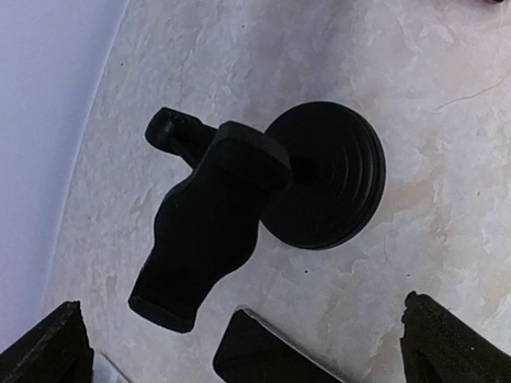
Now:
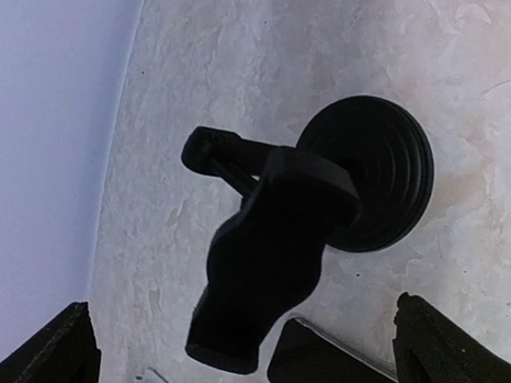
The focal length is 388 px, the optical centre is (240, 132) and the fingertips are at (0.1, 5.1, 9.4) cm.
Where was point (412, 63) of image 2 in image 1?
[375, 75]
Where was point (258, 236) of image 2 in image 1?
[199, 196]
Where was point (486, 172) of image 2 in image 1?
[435, 182]
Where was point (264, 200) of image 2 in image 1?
[209, 163]
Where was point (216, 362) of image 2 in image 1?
[154, 317]
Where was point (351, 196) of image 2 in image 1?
[284, 166]
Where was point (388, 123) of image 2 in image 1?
[346, 128]
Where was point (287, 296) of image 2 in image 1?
[225, 261]
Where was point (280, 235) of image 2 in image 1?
[218, 196]
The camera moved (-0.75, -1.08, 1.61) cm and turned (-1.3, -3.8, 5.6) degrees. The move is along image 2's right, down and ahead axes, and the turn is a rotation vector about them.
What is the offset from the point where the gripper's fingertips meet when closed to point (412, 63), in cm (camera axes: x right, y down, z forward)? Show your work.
Match in image 1: (375, 75)
Lens distortion: too large to triangulate
Depth ≈ 25.4 cm
Right of the camera ≈ 12.2 cm
Down from the camera ≈ -4.9 cm
Offset = (right, down, depth) − fingertips = (12.2, -4.9, 25.4) − (0.1, 5.1, 9.4) = (12.1, -10.0, 16.0) cm
Between the fingers? no
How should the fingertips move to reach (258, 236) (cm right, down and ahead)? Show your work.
Match in image 1: (199, 196)
Lens distortion: small
With the camera's turn undone = (199, 196) rotated by (1.3, 3.8, -5.6) degrees = (231, 189)
Parallax in y = 189 − 236 = -47 px
Pixels from centre = 189 − 132 = 57 px
Depth = (focal length × move down − pixels from centre × move ahead) / parallax = (388 × (-1.08) − 57 × 1.61) / (-47) = (-419.04 − 91.77) / (-47) = -510.81 / (-47) = 10.9 cm
Right of the camera = (x − centre x) × depth / focal length = (258 − 240) × 10.9 / 388 = 0.5 cm
Down from the camera = (y − centre y) × depth / focal length = (236 − 132) × 10.9 / 388 = 2.9 cm
Offset = (right, down, depth) − fingertips = (0.5, 2.9, 10.9) − (0.1, 5.1, 9.4) = (0.4, -2.2, 1.5) cm
Between the fingers? no
